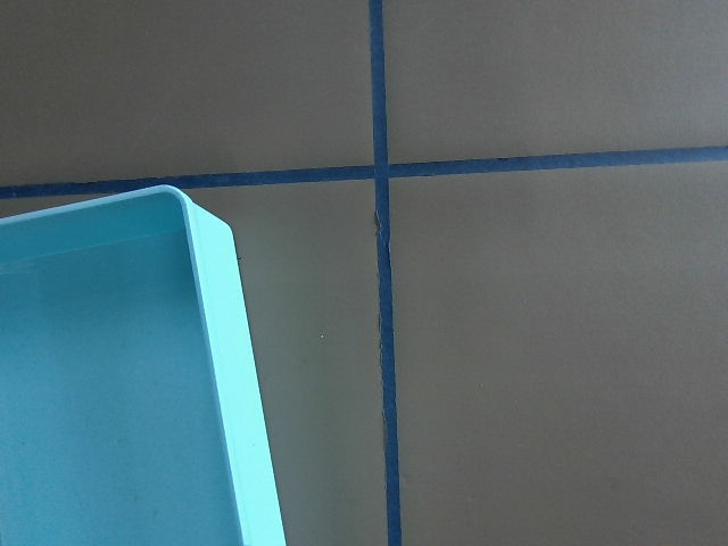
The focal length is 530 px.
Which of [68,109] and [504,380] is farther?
[68,109]

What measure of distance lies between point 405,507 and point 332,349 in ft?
0.42

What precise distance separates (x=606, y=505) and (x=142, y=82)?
47.2 cm

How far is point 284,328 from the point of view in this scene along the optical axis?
1.309 feet

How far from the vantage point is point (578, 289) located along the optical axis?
383mm

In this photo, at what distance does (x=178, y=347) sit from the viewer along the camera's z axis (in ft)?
1.31

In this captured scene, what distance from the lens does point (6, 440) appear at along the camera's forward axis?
41.3 cm

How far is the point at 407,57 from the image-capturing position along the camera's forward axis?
39.3 cm

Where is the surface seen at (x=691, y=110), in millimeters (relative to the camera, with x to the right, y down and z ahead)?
(235, -116, 378)

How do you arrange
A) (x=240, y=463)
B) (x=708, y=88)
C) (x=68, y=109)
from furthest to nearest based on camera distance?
(x=68, y=109)
(x=708, y=88)
(x=240, y=463)

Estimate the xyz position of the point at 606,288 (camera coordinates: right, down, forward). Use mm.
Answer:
(175, 12, 382)

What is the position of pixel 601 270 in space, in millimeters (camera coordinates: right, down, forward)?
(171, -1, 382)

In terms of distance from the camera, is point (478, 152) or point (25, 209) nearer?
point (478, 152)

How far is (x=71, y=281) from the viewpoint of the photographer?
408 millimetres

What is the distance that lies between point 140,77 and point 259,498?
1.062 ft

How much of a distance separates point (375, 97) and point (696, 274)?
0.875ft

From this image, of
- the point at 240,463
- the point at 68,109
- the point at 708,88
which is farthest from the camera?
the point at 68,109

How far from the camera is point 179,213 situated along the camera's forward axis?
1.144ft

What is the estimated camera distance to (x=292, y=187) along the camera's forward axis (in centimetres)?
39.9

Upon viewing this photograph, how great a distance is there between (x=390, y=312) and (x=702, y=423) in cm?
23.8

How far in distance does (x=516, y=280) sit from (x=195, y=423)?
0.27 m

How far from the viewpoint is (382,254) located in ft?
1.29
